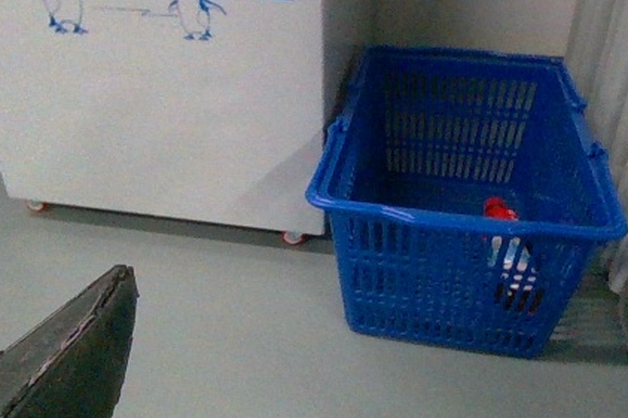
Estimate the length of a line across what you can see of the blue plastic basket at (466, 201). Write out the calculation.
True size ≈ 32.7 cm
Opposite edges: (310, 186), (623, 216)
Apparent size = √((623 − 310)² + (216 − 186)²) = 314 px
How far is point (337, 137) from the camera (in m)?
0.755
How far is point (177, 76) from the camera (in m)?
0.778
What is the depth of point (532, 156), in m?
0.934
